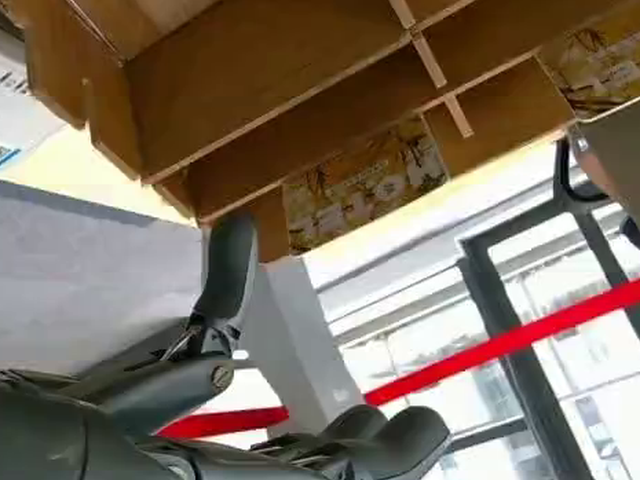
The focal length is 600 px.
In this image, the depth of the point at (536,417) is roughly 3502 millimetres.
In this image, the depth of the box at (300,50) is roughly 197 millimetres.
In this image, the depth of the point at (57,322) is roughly 2831 millimetres.
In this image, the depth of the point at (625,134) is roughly 394 millimetres.
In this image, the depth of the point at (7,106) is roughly 269 millimetres.
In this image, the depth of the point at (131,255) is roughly 2564 millimetres.
